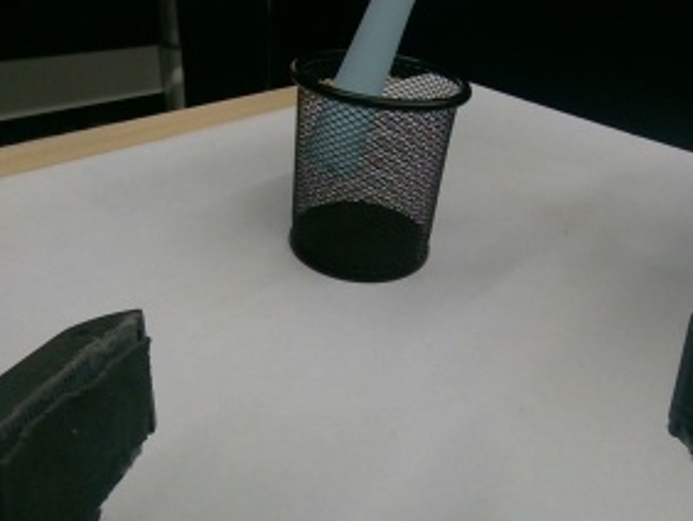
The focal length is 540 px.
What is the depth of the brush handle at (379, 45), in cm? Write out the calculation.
Actual size ~ 2.3 cm
Opposite edges: (355, 35), (396, 53)
Size in the image = sqrt((396 - 355)**2 + (53 - 35)**2) = 45 px
Distance = focal length * actual size / size in the image = 540 * 2.3 / 45 = 27.6 cm
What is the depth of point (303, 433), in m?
0.208
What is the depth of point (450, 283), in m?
0.302
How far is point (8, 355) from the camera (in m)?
0.220
